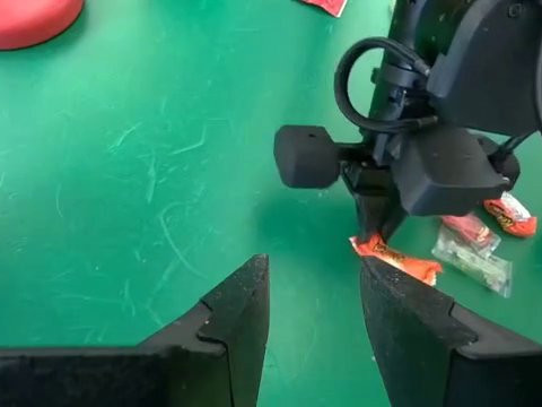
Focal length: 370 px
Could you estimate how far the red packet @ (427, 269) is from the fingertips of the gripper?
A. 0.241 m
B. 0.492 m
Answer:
A
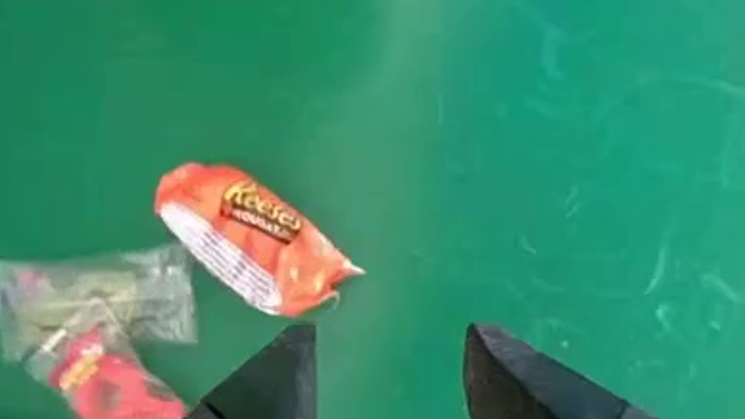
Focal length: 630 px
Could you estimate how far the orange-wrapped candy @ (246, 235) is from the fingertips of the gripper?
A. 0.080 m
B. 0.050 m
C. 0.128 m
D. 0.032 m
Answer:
C
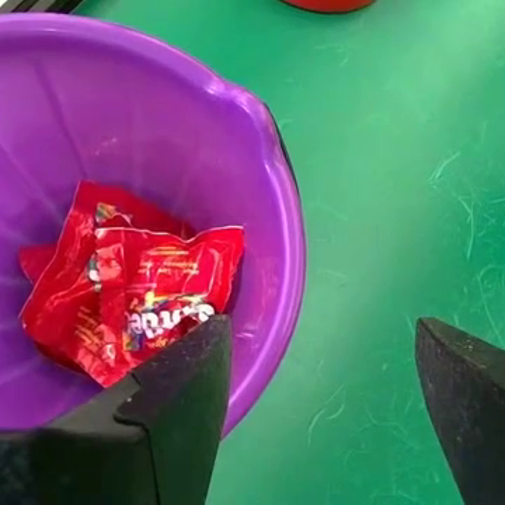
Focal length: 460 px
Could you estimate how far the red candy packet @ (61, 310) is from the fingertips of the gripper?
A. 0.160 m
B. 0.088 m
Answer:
A
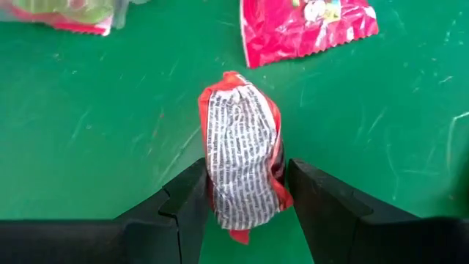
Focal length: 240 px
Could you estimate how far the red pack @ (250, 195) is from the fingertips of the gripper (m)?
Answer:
0.019 m
